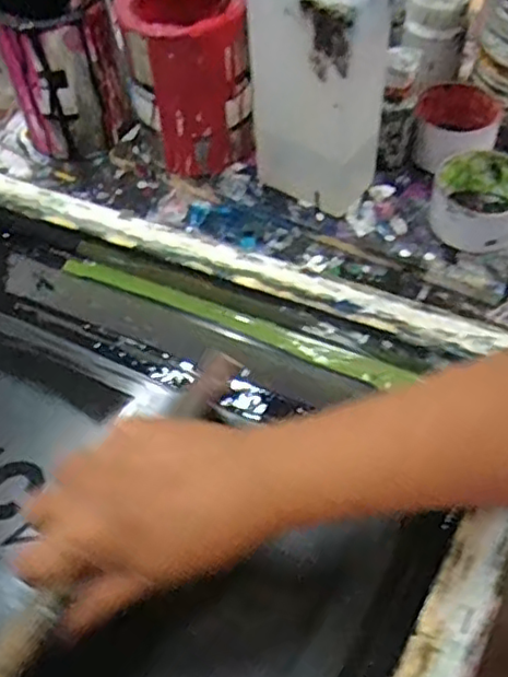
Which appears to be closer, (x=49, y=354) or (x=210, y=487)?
(x=210, y=487)

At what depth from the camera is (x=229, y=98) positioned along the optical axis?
0.608 metres

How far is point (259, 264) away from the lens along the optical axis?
516 mm

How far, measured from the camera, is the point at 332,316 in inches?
18.99

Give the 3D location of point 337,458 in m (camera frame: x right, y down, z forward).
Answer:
(0.041, 0.059, 0.339)

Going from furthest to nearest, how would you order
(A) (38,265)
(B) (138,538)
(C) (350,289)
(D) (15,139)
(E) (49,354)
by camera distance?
(D) (15,139) → (A) (38,265) → (E) (49,354) → (C) (350,289) → (B) (138,538)

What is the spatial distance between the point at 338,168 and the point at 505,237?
0.152m

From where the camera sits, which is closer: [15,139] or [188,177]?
[188,177]

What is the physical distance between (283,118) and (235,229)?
11.4 cm

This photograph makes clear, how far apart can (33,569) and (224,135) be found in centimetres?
42.8

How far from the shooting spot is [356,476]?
334 mm

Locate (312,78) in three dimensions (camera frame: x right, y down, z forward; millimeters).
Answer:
(45, -198, 529)

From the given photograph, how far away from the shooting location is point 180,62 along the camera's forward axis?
0.576 m

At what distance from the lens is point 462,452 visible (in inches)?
12.61

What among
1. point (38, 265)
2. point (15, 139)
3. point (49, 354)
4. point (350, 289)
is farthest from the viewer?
point (15, 139)

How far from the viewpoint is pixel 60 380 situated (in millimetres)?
531

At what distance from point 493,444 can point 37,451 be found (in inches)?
12.53

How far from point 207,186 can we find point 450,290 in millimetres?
251

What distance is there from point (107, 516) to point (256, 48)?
0.381 meters

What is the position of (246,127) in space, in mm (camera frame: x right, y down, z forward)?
(-7, -197, 650)

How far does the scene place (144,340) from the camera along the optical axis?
1.776 ft

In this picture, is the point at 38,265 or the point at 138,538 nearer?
the point at 138,538

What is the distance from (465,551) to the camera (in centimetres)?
36.1
